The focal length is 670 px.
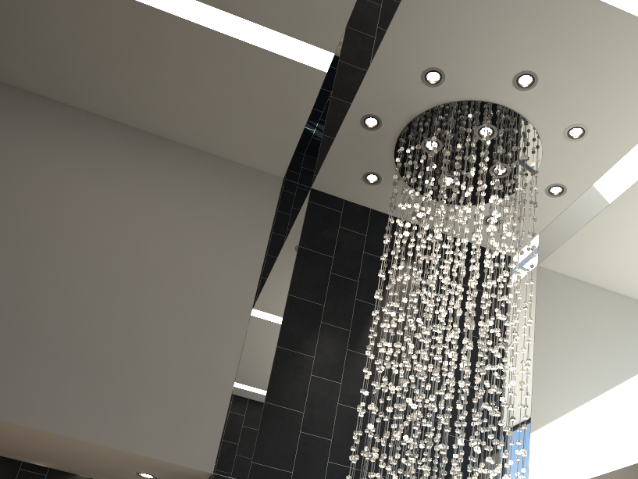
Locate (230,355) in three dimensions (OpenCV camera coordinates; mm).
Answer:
(-783, 1019, 5884)

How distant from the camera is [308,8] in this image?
553 cm

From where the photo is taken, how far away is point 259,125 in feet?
21.6

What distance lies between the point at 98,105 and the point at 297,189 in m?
2.04

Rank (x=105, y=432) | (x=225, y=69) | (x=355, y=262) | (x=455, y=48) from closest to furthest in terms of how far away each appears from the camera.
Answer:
(x=105, y=432)
(x=455, y=48)
(x=225, y=69)
(x=355, y=262)

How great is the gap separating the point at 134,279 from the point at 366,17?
2841 mm

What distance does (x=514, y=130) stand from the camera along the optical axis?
19.4ft

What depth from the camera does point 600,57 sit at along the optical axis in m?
5.45

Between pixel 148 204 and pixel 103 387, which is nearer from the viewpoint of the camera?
pixel 103 387

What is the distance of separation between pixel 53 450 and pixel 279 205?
10.4 feet

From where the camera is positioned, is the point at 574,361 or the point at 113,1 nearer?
the point at 113,1

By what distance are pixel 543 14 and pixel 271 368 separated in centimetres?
343

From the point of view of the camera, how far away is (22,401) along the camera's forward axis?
202 inches

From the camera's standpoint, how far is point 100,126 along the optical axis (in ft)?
22.1

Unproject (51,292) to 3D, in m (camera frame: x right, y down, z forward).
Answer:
(-2.27, 0.44, 5.70)

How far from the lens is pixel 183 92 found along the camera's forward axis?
6406 mm

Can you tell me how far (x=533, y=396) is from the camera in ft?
21.8

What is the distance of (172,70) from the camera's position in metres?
6.23

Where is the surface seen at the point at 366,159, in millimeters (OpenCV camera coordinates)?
(447, -734, 6687)

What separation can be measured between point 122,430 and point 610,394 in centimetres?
494

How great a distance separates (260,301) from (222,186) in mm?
1271

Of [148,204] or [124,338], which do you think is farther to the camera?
[148,204]

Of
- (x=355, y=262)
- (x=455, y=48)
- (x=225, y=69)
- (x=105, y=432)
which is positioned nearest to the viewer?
(x=105, y=432)
